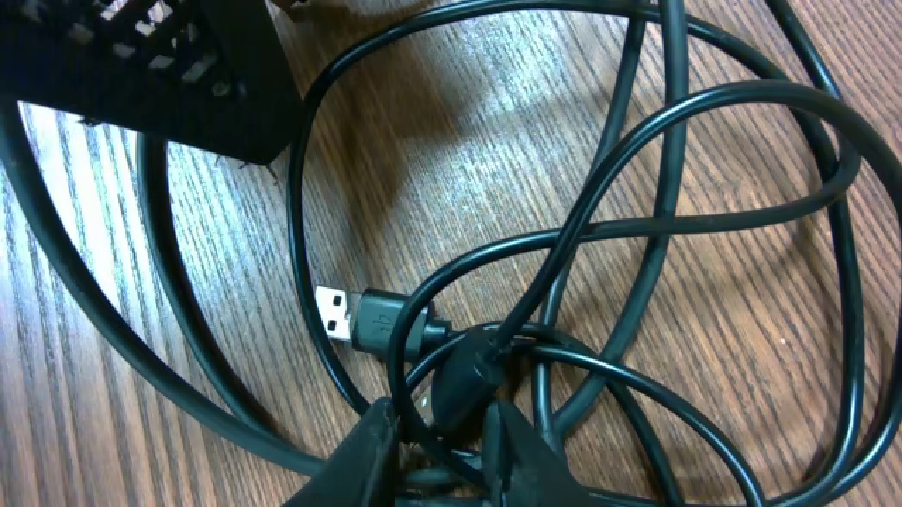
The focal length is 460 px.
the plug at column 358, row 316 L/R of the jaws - left
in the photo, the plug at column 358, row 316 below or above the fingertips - above
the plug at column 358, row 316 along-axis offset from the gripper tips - 2.1 cm
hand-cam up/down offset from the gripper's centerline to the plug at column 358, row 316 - up 1.2 cm
